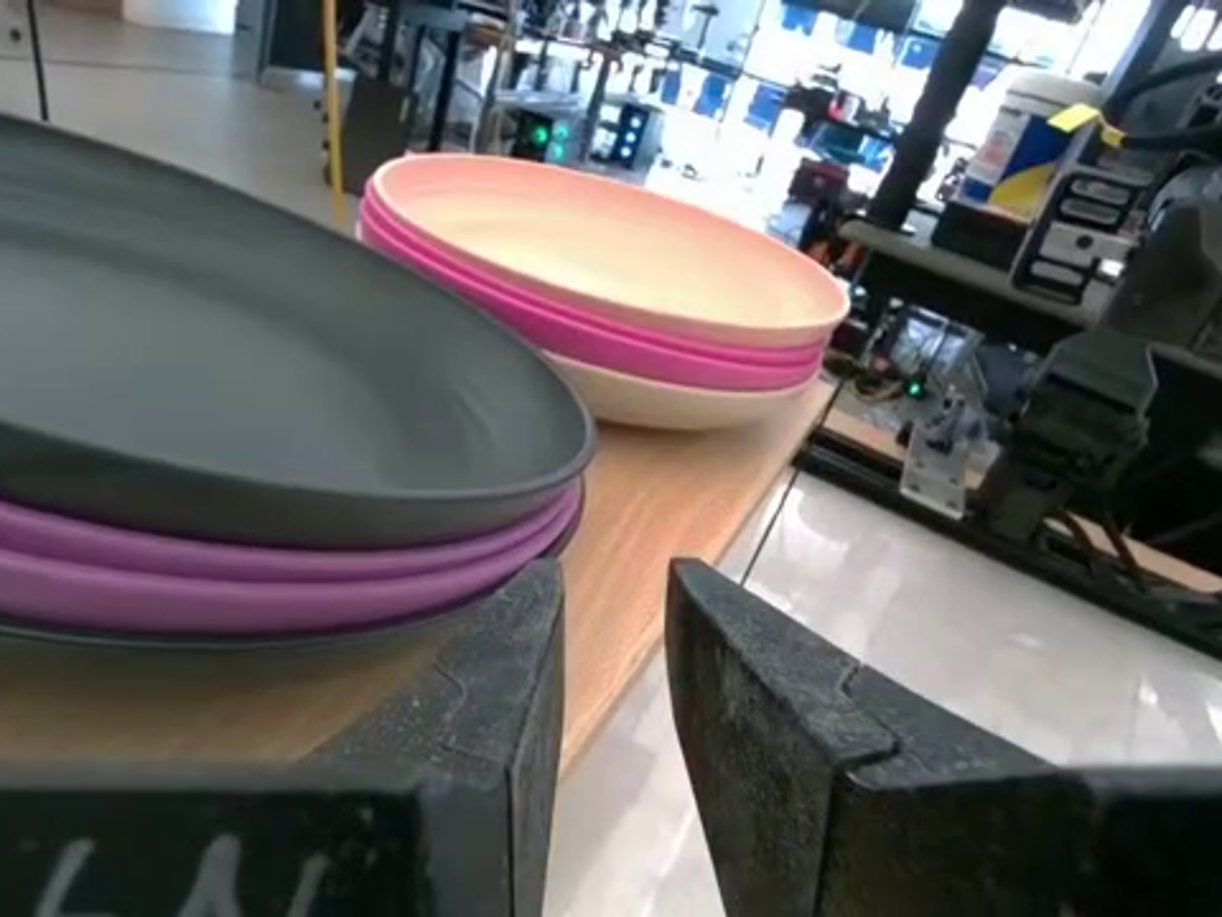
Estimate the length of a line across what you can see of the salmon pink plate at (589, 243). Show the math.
Actual size ≈ 18.9 cm
Opposite edges: (374, 177), (840, 317)
Size in pixels = √((840 − 374)² + (317 − 177)²) = 487 px
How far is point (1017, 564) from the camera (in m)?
0.629
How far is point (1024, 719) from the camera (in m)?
0.467
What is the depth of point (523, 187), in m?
0.388
